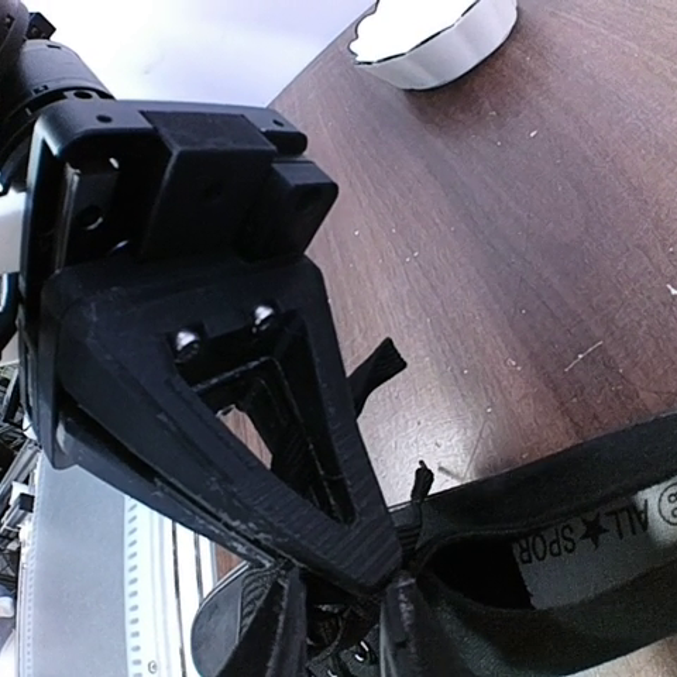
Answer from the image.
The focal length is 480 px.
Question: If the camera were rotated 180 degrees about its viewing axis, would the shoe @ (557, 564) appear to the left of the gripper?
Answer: yes

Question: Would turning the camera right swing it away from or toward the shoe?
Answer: toward

